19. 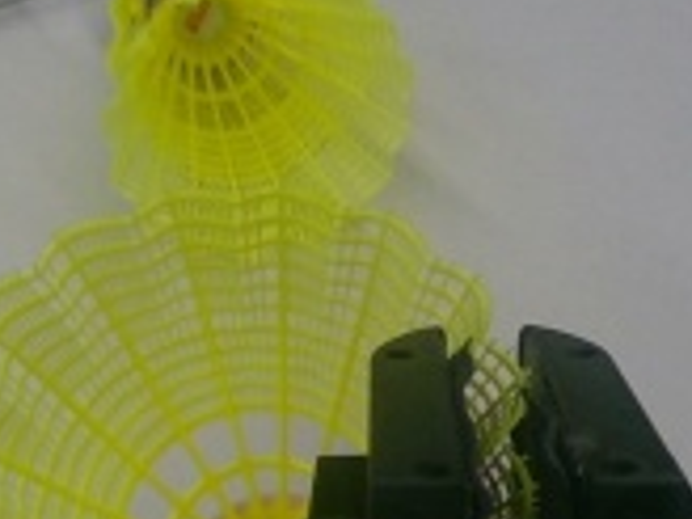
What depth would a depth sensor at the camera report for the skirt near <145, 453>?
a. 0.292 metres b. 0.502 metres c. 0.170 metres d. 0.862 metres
c.
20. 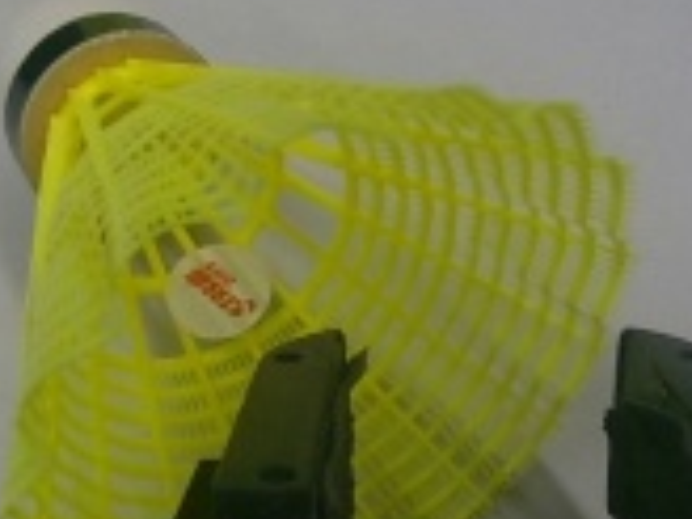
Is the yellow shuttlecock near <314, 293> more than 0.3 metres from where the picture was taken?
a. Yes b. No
b.
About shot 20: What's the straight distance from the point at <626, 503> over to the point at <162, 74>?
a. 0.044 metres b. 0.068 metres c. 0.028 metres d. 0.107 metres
b.
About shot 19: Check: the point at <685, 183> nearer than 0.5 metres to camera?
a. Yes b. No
a.
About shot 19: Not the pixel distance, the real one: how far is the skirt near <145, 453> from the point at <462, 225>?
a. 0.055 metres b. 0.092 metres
b.
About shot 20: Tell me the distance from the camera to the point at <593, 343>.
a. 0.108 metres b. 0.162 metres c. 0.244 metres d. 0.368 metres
a.
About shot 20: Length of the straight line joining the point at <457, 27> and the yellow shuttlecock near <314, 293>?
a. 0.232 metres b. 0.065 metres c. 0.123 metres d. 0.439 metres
b.
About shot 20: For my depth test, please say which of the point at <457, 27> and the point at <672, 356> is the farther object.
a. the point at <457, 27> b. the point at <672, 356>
a.
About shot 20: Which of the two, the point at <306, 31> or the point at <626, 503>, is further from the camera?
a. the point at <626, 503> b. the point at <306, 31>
b.
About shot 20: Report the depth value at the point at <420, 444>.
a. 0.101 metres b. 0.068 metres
a.
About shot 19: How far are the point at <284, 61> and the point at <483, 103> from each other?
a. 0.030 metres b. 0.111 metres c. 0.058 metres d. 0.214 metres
c.
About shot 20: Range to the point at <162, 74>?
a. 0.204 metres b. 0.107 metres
b.
